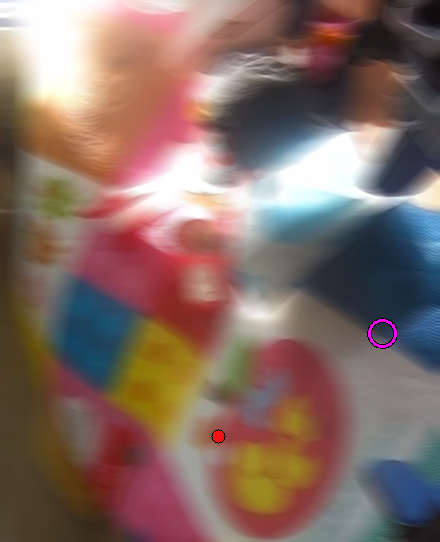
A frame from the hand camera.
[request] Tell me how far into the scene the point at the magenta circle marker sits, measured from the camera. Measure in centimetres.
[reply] The point at the magenta circle marker appears at a camera distance of 20.2cm.
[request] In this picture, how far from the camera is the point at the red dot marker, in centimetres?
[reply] From the lens, the point at the red dot marker is about 29.4cm away.
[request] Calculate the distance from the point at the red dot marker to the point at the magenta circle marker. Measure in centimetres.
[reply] Taking depth into account, the point at the red dot marker and the point at the magenta circle marker are 15.7cm apart.
